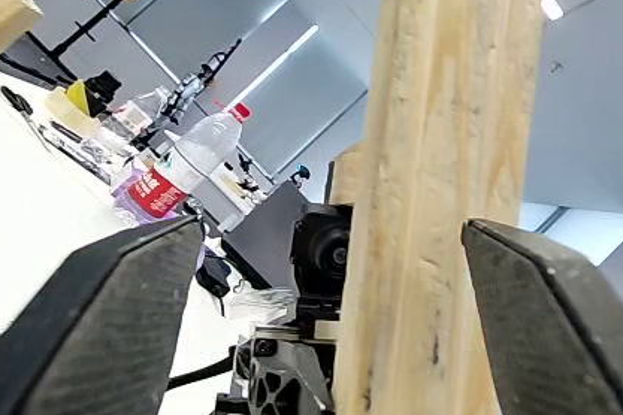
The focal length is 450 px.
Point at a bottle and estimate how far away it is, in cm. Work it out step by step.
Pixel: (153, 193)
Edges: (172, 146), (201, 180)
Size in the image = √((201 - 172)² + (180 - 146)²) = 45 px
True size ≈ 8.2 cm
Distance = focal length · true size / size in the image = 450 · 8.2 / 45 = 82.0 cm
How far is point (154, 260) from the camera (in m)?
0.079
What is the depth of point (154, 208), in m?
0.838
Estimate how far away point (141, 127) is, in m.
0.951
